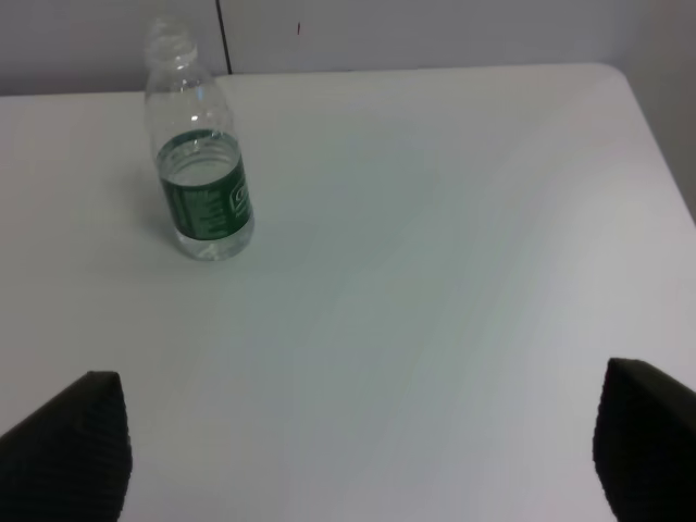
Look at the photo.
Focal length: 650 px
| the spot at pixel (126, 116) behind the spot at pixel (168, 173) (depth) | 179 millimeters |
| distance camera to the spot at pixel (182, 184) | 440 millimeters |
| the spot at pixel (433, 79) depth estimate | 654 millimeters |
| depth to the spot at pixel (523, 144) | 580 millimeters |
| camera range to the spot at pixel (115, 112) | 622 millimeters |
